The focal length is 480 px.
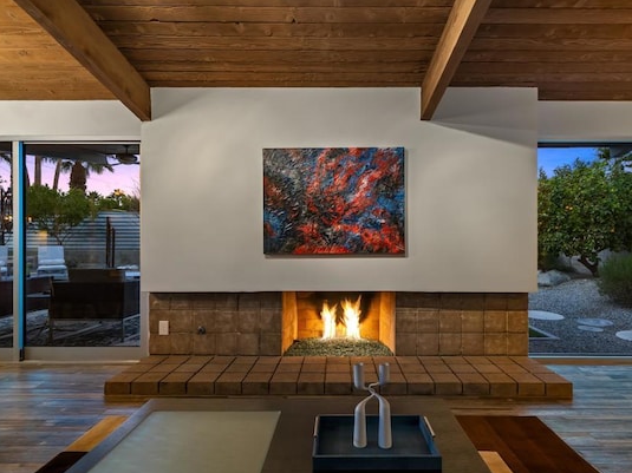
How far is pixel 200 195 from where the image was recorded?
155 inches

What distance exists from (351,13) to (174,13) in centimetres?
109

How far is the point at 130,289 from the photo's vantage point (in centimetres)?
445

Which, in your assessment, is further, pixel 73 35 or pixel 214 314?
pixel 214 314

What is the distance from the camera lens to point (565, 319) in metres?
4.29

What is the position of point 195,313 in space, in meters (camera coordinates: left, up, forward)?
(1.01, -0.65, 4.04)

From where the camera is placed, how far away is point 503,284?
150 inches

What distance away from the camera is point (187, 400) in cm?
207

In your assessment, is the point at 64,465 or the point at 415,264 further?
the point at 415,264

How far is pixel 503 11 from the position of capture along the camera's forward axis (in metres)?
2.88

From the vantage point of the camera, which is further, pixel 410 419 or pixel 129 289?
pixel 129 289

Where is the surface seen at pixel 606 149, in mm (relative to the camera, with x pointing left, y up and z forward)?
(-2664, 801, 4240)

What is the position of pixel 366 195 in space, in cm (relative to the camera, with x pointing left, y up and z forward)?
(-42, 34, 386)

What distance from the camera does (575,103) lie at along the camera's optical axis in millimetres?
4081

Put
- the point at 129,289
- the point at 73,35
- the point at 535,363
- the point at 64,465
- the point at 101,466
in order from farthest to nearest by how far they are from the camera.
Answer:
the point at 129,289 > the point at 535,363 > the point at 73,35 > the point at 64,465 > the point at 101,466

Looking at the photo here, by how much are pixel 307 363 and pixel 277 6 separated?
2.57 metres

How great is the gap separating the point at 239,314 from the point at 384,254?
131 centimetres

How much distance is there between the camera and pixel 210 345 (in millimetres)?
4033

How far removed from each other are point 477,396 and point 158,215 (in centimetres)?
282

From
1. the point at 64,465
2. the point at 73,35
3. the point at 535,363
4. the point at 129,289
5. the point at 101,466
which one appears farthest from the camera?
the point at 129,289

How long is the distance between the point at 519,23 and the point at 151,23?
2.35m

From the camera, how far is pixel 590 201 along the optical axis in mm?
4263

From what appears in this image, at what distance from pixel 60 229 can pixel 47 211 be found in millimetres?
203
